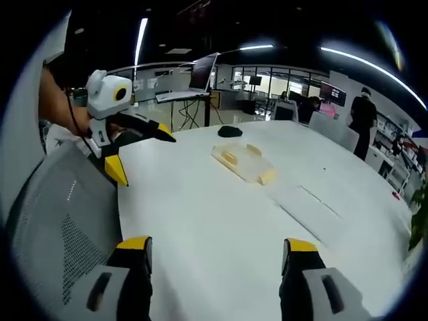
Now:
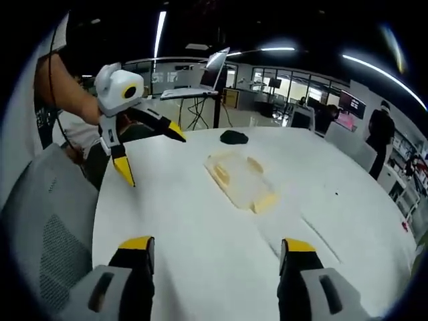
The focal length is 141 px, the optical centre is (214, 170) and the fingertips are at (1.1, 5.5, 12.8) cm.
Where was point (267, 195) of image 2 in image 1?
[269, 172]
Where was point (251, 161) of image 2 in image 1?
[251, 147]
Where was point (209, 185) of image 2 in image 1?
[218, 169]
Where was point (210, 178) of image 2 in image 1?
[218, 163]
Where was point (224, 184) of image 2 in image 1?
[233, 166]
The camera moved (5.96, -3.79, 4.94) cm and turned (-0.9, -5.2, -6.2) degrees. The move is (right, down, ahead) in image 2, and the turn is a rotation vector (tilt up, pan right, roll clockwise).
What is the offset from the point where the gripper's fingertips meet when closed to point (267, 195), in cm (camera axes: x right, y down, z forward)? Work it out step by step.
Same point in image 1: (269, 172)
Lens distortion: too large to triangulate
Depth by eye ≈ 28.7 cm
Right of the camera ≈ 11.4 cm
Down from the camera ≈ 5.4 cm
Offset = (right, down, depth) − fingertips = (11.4, 5.4, 28.7) − (1.1, 5.5, 12.8) = (10.3, -0.1, 15.9) cm
Between the fingers? no
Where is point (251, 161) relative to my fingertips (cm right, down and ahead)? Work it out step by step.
Same point in image 1: (251, 147)
Lens distortion: small
Without the rotation = (251, 147) rotated by (0.9, 5.2, 6.2) degrees = (268, 149)
Shift in x = 268 − 251 = 17 px
Pixels from centre = 268 − 214 = 54 px
Depth = (focal length × move right − pixels from centre × move ahead) ÷ shift = (141 × 5.96 − 54 × 4.94) ÷ 17 = (840.36 − 266.76) ÷ 17 = 573.6 ÷ 17 = 33.7 cm
Right of the camera ≈ 9.1 cm
Down from the camera ≈ -2.3 cm
Offset = (right, down, depth) − fingertips = (9.1, -2.3, 33.7) − (1.1, 5.5, 12.8) = (8.0, -7.8, 20.9) cm
Between the fingers? no
